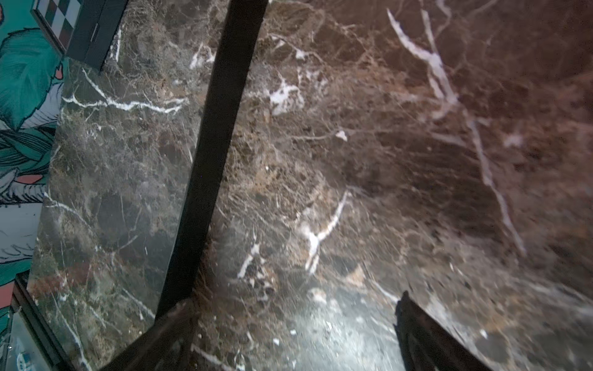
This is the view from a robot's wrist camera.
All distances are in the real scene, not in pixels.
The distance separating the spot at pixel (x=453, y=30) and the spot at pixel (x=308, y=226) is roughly 159 millimetres.
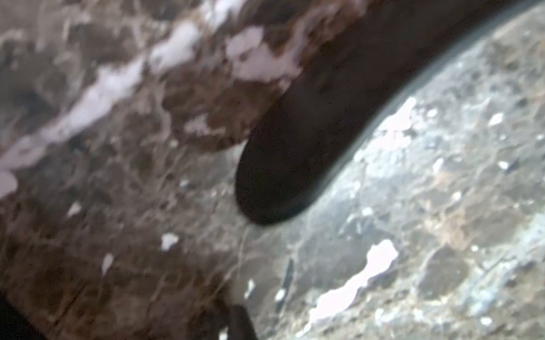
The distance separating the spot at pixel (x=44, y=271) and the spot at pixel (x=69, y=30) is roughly 56 millimetres.
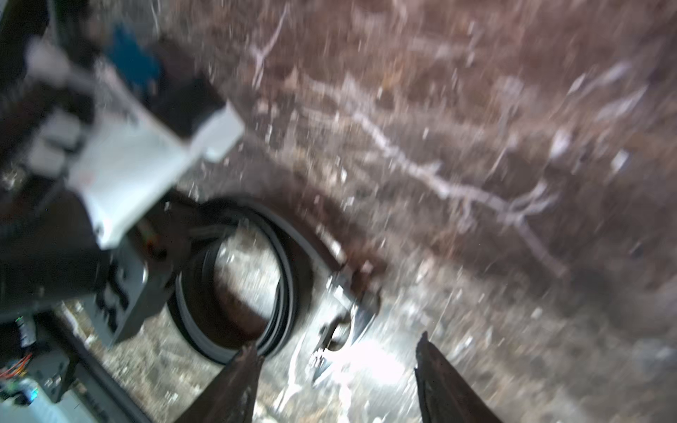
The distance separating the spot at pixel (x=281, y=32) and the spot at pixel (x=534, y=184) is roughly 226 millimetres.
